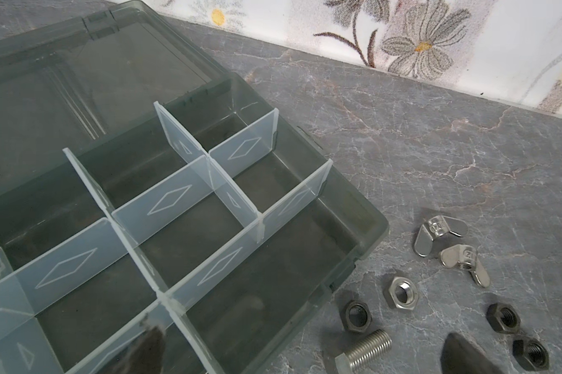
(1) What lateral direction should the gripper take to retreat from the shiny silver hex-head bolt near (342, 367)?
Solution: left
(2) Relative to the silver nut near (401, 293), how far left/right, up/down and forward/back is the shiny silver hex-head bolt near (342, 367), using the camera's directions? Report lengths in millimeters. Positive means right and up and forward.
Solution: (-57, -28, -49)
